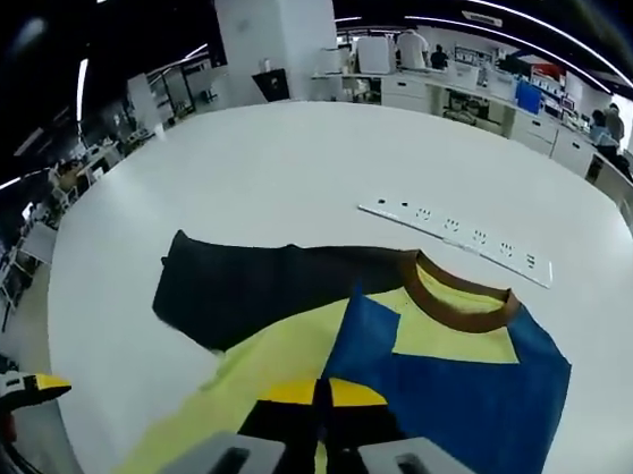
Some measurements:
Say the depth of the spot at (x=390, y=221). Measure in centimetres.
30.1 cm.

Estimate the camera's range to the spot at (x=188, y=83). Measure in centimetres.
Estimated at 443.5 cm.

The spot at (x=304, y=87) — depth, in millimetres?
The spot at (x=304, y=87) sits about 2201 mm away.

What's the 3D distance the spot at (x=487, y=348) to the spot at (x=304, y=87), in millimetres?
Roughly 2677 mm.

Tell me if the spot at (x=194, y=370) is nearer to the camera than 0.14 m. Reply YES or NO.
NO

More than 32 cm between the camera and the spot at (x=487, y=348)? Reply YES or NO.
NO

